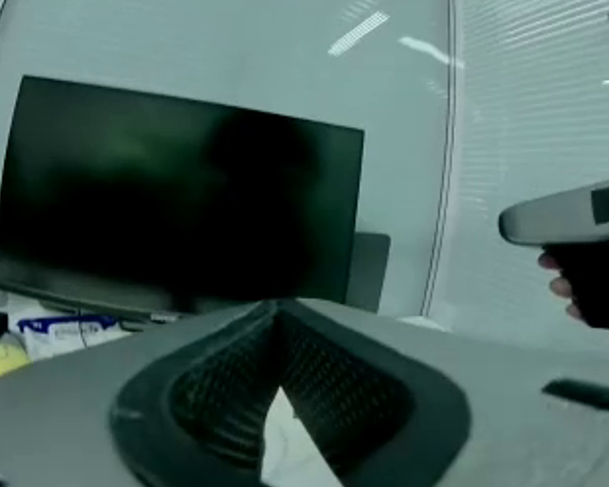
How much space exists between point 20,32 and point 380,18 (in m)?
0.930

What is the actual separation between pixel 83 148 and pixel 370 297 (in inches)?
28.83

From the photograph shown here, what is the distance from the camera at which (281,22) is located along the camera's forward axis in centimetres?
57.5

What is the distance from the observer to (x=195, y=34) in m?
0.511

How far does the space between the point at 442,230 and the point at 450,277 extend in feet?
0.474

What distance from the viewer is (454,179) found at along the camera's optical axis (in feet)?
2.842

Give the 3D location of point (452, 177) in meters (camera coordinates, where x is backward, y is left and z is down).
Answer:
(-0.868, -0.463, -0.183)

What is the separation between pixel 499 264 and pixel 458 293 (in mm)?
161

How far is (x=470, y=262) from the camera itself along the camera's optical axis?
833 millimetres

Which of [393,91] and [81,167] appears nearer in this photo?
[81,167]

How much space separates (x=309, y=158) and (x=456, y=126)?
2.024 ft

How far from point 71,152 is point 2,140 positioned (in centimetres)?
27.2

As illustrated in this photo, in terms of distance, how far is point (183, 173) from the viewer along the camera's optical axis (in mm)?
431

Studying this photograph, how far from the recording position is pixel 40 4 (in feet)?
1.157

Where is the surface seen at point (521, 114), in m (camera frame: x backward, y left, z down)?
(-0.649, -0.583, -0.298)

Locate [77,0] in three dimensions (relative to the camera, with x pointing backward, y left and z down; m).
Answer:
(-0.385, 0.496, -0.495)

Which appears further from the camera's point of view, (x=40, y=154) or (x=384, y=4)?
(x=384, y=4)

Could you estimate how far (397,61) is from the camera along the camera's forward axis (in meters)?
0.726

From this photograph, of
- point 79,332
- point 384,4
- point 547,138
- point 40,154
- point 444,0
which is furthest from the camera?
point 444,0

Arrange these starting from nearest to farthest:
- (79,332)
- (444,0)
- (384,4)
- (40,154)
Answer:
1. (40,154)
2. (79,332)
3. (384,4)
4. (444,0)

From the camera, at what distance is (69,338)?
1.445ft

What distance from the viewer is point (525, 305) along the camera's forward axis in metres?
0.679

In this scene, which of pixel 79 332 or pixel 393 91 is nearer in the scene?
pixel 79 332
